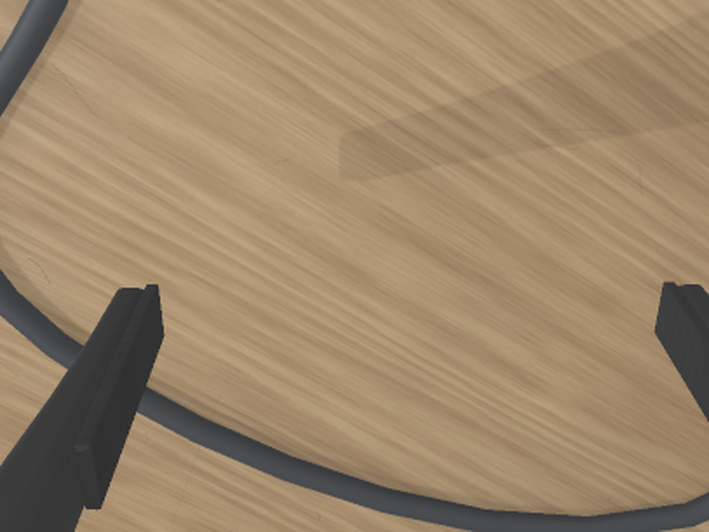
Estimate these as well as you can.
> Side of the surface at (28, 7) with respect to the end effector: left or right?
It's left for the surface at (28, 7).
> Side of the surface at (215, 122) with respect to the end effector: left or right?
It's left for the surface at (215, 122).
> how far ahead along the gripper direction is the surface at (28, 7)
I'd say 0.04 meters.
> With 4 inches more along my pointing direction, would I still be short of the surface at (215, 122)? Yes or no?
no
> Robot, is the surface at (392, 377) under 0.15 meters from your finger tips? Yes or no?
yes
